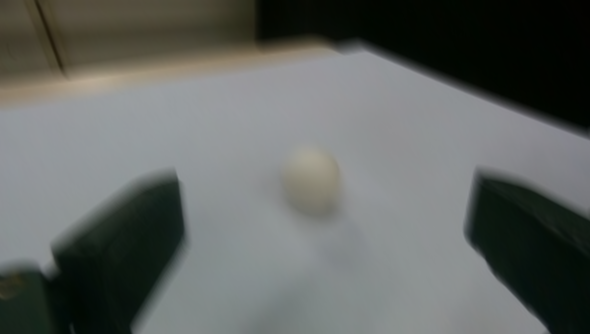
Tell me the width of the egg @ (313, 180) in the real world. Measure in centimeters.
3.8 centimetres
